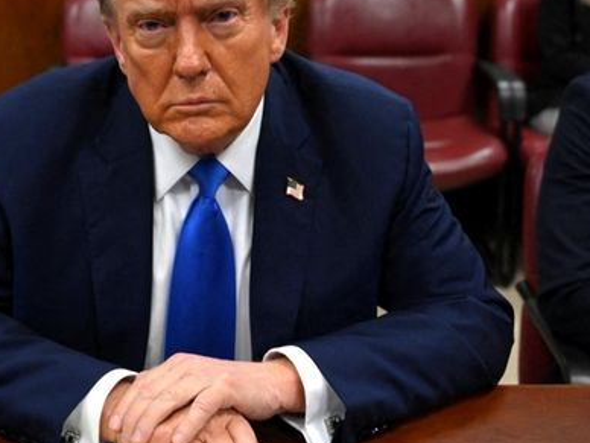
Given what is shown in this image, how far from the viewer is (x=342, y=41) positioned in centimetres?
392

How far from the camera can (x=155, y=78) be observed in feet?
4.65

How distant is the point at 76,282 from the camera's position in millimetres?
1554

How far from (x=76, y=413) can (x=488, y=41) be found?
10.5 feet

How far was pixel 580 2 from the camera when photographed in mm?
3987

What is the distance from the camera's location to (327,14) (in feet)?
12.8

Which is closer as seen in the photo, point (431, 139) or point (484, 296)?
point (484, 296)

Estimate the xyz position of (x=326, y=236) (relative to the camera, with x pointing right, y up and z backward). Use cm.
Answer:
(4, -2, -157)

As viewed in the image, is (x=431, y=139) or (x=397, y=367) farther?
(x=431, y=139)

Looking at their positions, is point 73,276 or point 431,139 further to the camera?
point 431,139

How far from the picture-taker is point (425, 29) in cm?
396

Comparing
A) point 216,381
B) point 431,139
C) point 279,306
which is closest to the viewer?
point 216,381

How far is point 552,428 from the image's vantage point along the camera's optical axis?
1.35 m

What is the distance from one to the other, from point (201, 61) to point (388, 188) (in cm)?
35

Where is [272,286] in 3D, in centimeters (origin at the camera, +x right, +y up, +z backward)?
(-3, -9, -155)

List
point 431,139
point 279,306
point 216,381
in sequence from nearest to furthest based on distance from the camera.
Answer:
point 216,381 → point 279,306 → point 431,139

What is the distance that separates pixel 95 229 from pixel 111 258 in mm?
45

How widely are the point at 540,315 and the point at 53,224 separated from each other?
903mm

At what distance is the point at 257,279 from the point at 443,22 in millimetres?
2591

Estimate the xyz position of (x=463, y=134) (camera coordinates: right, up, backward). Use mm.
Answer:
(555, 288, -3891)

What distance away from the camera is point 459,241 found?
165cm

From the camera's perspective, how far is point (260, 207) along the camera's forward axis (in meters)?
1.55

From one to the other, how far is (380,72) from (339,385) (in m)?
2.71
